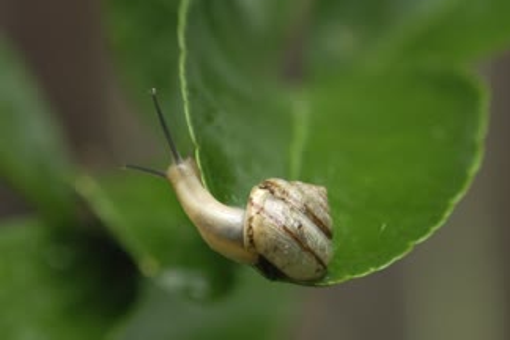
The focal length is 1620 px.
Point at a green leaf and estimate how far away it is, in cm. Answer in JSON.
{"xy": [332, 136], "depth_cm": 19.7}
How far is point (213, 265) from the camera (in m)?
0.199
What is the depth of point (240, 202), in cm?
17.1
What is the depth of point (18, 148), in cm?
22.7
